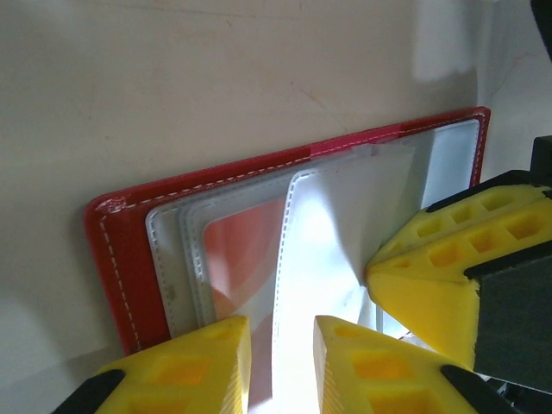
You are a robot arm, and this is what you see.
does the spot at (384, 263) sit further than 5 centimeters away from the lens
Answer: Yep
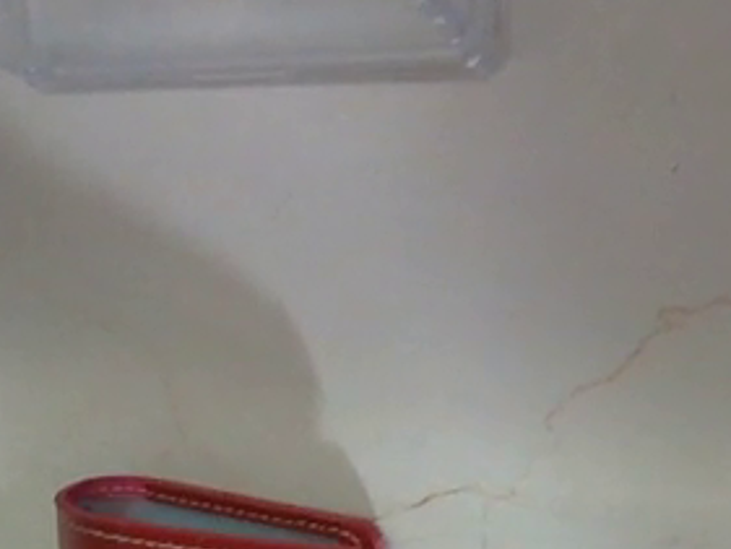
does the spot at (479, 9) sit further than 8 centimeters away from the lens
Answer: Yep
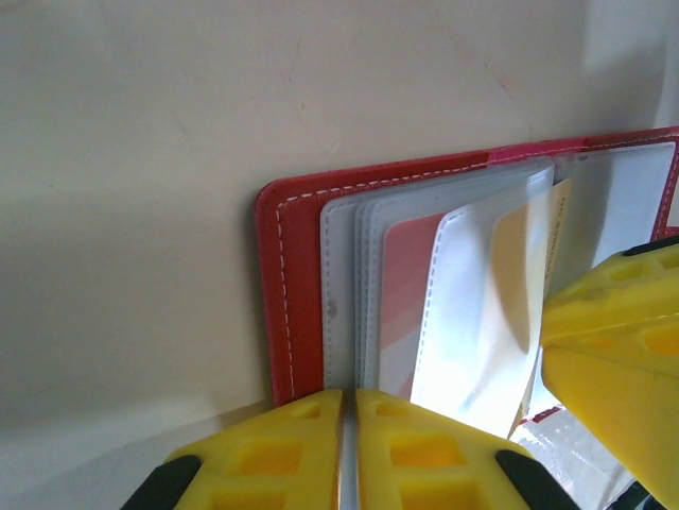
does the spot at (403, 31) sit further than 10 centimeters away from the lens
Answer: Nope
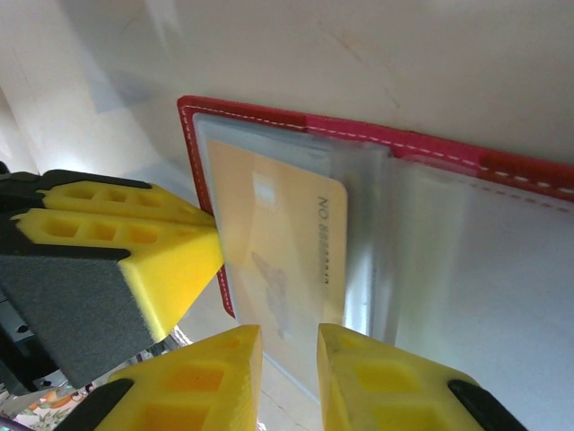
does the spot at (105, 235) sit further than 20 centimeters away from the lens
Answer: Nope
